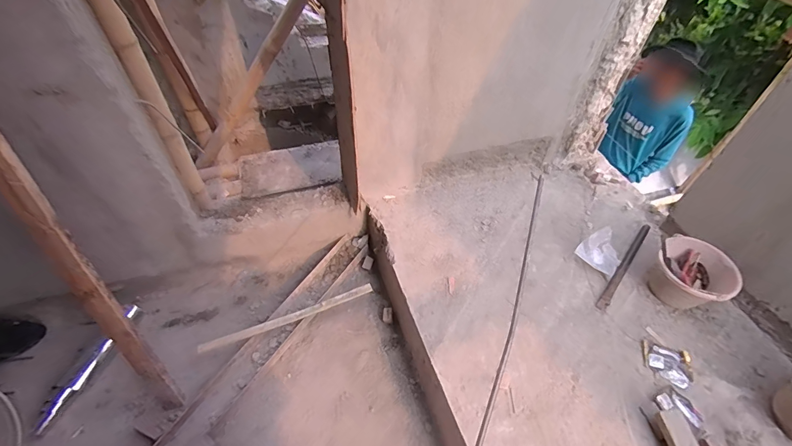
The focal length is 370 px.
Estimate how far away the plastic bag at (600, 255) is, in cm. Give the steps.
Edges: (578, 245), (614, 273)
Actual size ≈ 16.5 cm
Apparent size = √((614 - 578)² + (273 - 245)²) = 46 px
Depth = focal length × actual size / apparent size = 370 × 16.5 / 46 = 132.7 cm
